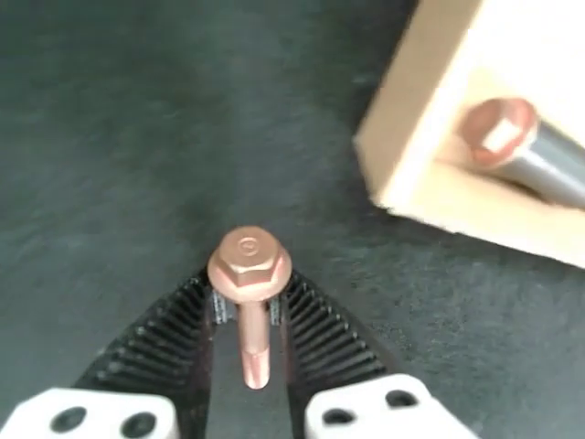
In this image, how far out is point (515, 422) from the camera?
0.19 m

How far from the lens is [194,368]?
8.9 cm

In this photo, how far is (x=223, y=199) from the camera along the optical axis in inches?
5.15

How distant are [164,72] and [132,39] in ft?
0.03

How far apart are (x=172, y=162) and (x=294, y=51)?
1.90 inches

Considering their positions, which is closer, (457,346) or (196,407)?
(196,407)

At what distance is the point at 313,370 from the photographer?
8.8 centimetres

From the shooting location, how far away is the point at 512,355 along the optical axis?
0.546ft

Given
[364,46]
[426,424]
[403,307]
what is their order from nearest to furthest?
[426,424], [364,46], [403,307]

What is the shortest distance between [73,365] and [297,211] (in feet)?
0.41

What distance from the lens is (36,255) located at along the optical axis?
0.15m

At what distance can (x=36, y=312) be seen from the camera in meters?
0.16

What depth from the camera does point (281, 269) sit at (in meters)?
0.11

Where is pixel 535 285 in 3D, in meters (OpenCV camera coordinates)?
(0.087, 0.025, 0.145)

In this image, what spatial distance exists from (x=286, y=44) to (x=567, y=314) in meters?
0.14

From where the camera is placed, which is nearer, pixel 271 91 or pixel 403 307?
pixel 271 91

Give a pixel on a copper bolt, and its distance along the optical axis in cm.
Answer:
[249,265], 10.6 cm

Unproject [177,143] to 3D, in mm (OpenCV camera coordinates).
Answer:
(-31, -20, 121)
